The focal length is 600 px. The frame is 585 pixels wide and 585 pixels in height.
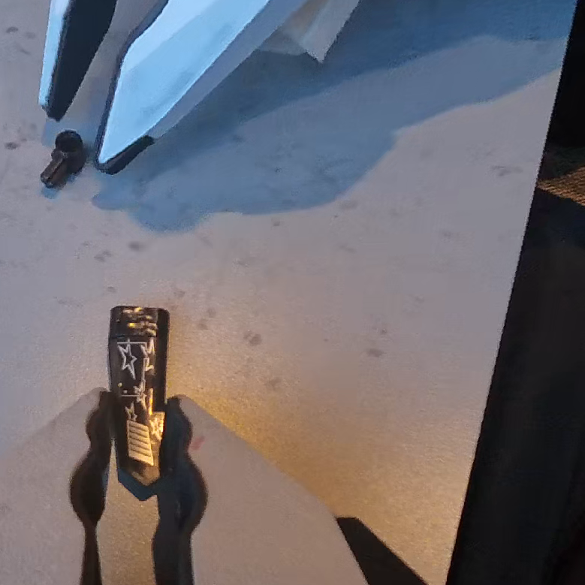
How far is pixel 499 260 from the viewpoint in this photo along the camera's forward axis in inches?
7.70

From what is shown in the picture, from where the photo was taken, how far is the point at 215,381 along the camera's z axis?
0.16m

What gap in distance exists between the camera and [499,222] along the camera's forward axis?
20.2 cm

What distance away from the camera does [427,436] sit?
164mm

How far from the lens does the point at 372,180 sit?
19.9 centimetres

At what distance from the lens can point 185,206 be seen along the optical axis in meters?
0.18

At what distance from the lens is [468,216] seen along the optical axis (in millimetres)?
200
